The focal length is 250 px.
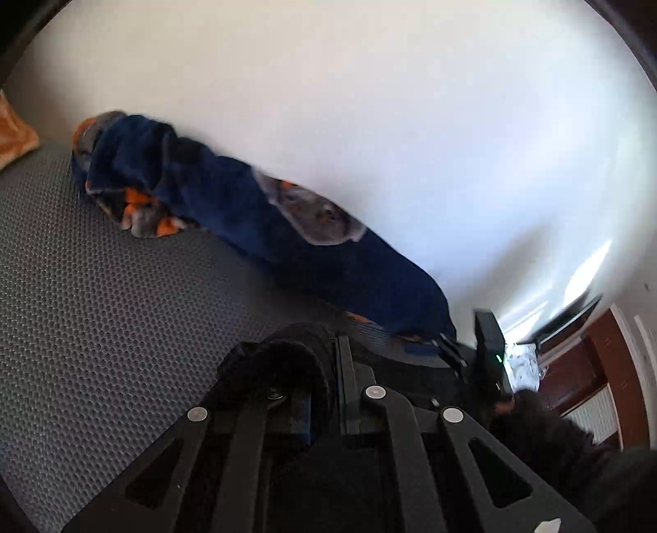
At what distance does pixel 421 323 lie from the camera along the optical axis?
42.8 centimetres

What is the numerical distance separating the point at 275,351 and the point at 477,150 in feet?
1.209

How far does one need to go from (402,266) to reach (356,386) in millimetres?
288

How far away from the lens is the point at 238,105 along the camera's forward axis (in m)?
0.208

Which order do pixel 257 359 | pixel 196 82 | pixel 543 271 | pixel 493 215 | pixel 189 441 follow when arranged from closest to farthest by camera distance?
pixel 189 441, pixel 257 359, pixel 196 82, pixel 493 215, pixel 543 271

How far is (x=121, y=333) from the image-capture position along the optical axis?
0.139 metres

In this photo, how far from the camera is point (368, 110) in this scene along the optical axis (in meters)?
0.236

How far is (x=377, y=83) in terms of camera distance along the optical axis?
21.1cm

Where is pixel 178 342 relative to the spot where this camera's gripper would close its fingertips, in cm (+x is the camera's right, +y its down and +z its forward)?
(-12.0, 1.8, 4.4)

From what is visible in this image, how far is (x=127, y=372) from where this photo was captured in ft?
0.419

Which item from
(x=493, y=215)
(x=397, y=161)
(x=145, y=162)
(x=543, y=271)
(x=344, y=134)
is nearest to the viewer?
(x=145, y=162)

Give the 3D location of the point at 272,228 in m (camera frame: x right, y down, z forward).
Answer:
(-0.050, -0.046, 0.225)

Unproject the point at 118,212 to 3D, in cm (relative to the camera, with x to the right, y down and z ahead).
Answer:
(-18.4, -5.8, 16.2)

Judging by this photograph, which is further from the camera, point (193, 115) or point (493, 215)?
point (493, 215)

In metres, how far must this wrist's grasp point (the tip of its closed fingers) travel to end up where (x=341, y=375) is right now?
0.041

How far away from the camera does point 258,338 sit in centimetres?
24.0

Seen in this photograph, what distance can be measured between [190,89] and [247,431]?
0.295 metres

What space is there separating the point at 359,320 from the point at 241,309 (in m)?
0.187

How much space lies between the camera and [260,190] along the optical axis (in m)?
0.227

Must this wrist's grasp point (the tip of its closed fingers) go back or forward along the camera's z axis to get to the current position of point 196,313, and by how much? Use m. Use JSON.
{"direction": "forward", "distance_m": 0.072}

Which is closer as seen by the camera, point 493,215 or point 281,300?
point 281,300

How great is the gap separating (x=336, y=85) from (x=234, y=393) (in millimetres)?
282

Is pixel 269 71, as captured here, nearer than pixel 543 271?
Yes

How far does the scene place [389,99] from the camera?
0.746ft

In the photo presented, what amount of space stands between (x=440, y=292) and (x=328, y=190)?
316 millimetres

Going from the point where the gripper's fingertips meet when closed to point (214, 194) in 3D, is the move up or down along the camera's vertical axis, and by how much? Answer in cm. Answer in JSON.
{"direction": "up", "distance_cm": 10.6}

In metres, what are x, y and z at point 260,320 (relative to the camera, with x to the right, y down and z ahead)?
(-0.070, 0.044, 0.256)
